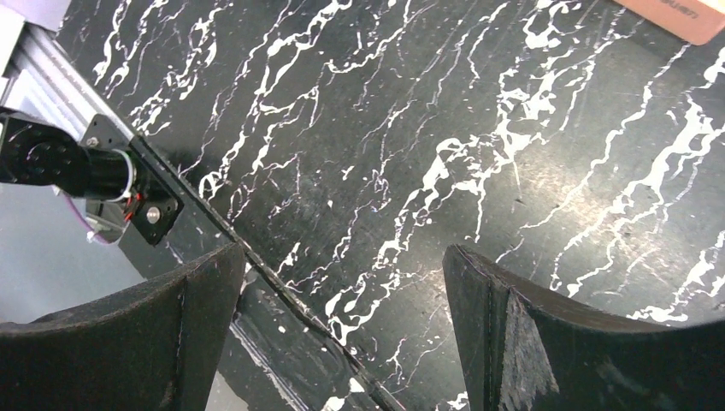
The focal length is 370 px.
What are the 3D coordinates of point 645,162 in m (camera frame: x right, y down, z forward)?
(0.206, -0.034, 0.267)

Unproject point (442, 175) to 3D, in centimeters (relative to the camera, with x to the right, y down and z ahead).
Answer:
(6.9, -3.0, 32.3)

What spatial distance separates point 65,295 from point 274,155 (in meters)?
0.398

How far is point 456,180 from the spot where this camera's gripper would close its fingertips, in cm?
19.5

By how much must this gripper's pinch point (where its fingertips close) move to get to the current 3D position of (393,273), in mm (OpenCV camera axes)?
(36, 41, 188)

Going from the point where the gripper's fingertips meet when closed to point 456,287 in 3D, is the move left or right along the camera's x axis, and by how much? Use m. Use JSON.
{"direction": "right", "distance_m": 0.042}

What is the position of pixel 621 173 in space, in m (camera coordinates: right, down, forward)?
(0.192, -0.027, 0.273)

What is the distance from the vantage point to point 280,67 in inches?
15.27

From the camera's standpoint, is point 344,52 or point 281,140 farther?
point 281,140

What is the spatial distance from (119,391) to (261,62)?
1.262 ft

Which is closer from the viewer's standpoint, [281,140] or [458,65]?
[458,65]

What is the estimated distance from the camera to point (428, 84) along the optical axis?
12.95 inches

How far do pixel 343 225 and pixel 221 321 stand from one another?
235 mm

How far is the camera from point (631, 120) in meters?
0.271

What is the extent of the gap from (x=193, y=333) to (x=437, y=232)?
9.74 inches

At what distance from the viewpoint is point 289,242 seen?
0.380 metres

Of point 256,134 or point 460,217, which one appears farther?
point 256,134

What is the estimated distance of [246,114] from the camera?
15.89 inches

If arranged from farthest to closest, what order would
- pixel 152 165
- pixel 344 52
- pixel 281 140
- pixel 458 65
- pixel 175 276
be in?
1. pixel 152 165
2. pixel 281 140
3. pixel 344 52
4. pixel 458 65
5. pixel 175 276

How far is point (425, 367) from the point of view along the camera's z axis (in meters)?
0.324

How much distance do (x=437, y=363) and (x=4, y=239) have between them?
688 mm

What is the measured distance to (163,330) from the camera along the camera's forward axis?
0.088 m

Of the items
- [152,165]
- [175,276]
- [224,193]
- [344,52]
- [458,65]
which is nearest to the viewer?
[175,276]

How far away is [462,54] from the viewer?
318 millimetres

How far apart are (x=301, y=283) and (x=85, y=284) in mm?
346

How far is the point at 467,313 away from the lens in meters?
0.121

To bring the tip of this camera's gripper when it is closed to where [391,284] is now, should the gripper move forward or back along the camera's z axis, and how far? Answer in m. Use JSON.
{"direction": "forward", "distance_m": 0.189}
